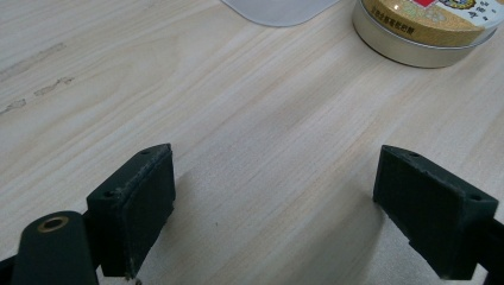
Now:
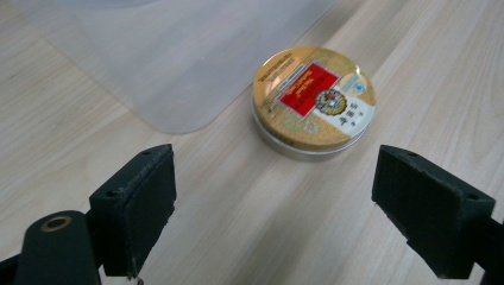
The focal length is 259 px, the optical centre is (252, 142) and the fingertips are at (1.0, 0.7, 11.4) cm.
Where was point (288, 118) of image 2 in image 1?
[407, 6]
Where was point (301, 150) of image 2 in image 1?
[418, 43]
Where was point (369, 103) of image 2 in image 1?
[500, 3]
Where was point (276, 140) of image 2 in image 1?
[389, 31]
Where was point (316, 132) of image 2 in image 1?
[442, 21]
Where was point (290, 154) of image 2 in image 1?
[397, 58]
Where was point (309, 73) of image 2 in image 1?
out of view
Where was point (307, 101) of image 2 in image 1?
out of view
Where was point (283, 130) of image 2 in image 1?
[403, 14]
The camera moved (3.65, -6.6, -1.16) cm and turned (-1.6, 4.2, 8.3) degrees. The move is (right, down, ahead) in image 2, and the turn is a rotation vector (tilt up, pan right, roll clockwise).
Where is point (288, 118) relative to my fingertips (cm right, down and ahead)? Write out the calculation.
Match in image 1: (407, 6)
Lens distortion: small
Corrected for the turn = (407, 6) rotated by (1.6, -4.2, -8.3) degrees = (364, -17)
Parallax in y = -17 − 118 = -135 px
Pixels from centre = -17 − 142 = -159 px
Depth = (focal length × move down − pixels from centre × move ahead) ÷ parallax = (259 × (-6.6) − (-159) × (-1.16)) ÷ (-135) = (-1709.4 − 184.44) ÷ (-135) = -1893.84 ÷ (-135) = 14.0 cm
Right of the camera = (x − centre x) × depth ÷ focal length = (288 − 252) × 14.0 ÷ 259 = 1.9 cm
Down from the camera = (y − centre y) × depth ÷ focal length = (118 − 142) × 14.0 ÷ 259 = -1.3 cm
From the fingertips = (right, down, depth) − fingertips = (1.9, -1.3, 14.0) − (1.0, 0.7, 11.4) = (0.9, -2.0, 2.6) cm
Is that point where the fingertips would close? no
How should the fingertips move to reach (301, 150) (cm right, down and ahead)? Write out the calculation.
Match in image 1: (418, 43)
Lens distortion: small
Corrected for the turn = (418, 43) rotated by (1.6, -4.2, -8.3) degrees = (378, 18)
Parallax in y = 18 − 150 = -132 px
Pixels from centre = 18 − 142 = -124 px
Depth = (focal length × move down − pixels from centre × move ahead) ÷ parallax = (259 × (-6.6) − (-124) × (-1.16)) ÷ (-132) = (-1709.4 − 143.84) ÷ (-132) = -1853.24 ÷ (-132) = 14.0 cm
Right of the camera = (x − centre x) × depth ÷ focal length = (301 − 252) × 14.0 ÷ 259 = 2.6 cm
Down from the camera = (y − centre y) × depth ÷ focal length = (150 − 142) × 14.0 ÷ 259 = 0.4 cm
From the fingertips = (right, down, depth) − fingertips = (2.6, 0.4, 14.0) − (1.0, 0.7, 11.4) = (1.6, -0.3, 2.6) cm
Is that point where the fingertips would close? no
